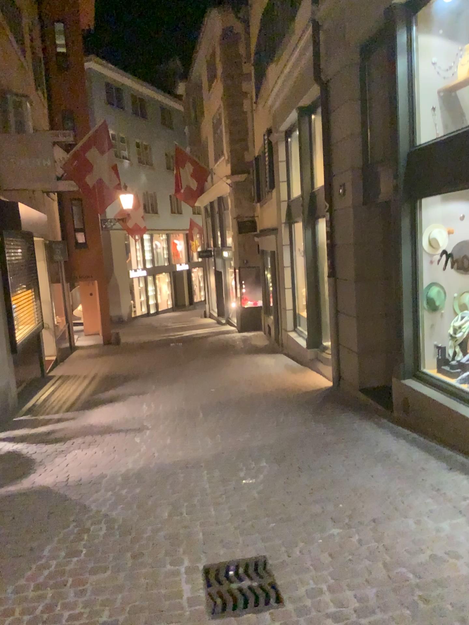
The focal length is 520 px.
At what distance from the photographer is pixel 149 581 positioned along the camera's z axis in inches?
111

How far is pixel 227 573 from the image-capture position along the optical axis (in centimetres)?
288

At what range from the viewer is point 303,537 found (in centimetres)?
319

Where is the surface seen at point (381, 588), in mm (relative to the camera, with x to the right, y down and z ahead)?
(740, 1419, 2607)

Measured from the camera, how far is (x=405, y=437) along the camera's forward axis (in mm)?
4879

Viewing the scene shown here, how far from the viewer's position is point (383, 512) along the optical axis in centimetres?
342

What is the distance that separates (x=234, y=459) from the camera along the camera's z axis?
470cm

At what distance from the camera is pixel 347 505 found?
3576 mm

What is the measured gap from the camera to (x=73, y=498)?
403cm

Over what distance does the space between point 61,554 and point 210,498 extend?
1.13 meters

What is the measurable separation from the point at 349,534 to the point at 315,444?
170cm

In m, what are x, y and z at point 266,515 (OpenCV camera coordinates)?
(0.22, 1.43, 3.54)

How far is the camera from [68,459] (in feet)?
16.2

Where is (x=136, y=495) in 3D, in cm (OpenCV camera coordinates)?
(-75, 147, 401)
